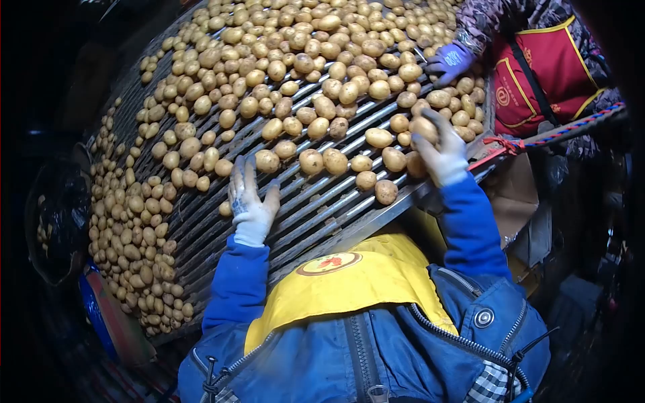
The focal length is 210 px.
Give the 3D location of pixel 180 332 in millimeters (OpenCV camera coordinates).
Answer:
(-494, 444, 467)

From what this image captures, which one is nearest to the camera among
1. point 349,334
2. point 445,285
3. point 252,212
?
point 349,334

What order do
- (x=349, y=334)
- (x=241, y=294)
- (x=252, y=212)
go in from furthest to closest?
(x=252, y=212) > (x=241, y=294) > (x=349, y=334)

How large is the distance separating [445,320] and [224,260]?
0.344 m

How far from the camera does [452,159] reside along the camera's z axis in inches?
10.73

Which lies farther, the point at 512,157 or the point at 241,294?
the point at 512,157

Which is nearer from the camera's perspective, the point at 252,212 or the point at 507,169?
the point at 252,212

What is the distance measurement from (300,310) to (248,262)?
0.652ft

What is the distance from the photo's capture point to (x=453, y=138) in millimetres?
270

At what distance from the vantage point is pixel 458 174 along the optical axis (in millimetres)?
275

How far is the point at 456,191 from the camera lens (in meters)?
0.277

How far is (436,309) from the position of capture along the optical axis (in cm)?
16.1

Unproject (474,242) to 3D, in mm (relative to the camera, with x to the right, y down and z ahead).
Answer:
(234, 64, 258)

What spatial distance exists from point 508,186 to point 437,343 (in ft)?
2.632

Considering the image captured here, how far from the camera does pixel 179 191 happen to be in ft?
1.583

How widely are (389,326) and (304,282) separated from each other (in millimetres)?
106

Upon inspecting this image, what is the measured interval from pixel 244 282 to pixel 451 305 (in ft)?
0.998

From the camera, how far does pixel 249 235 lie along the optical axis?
35.0 centimetres

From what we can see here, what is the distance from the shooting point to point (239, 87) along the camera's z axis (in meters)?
0.429

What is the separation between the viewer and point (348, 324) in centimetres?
15.0

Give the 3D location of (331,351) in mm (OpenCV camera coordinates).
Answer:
(5, 117, 131)

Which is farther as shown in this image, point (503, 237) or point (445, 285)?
point (503, 237)

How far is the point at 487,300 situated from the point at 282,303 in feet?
0.637
